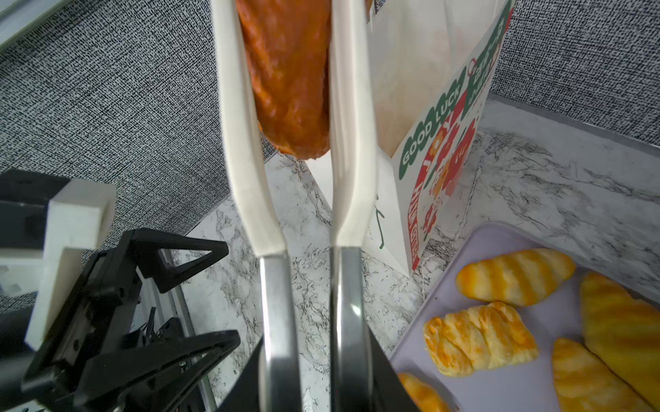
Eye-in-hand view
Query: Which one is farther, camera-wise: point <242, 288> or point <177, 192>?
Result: Point <177, 192>.
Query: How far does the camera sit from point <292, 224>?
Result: Approximately 0.469 m.
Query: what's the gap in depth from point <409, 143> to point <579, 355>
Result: Approximately 0.085 m.
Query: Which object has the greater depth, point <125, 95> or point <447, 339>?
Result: Point <125, 95>.
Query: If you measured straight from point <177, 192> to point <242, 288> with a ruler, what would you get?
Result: Approximately 0.287 m.
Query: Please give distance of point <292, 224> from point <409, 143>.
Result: Approximately 0.348 m.
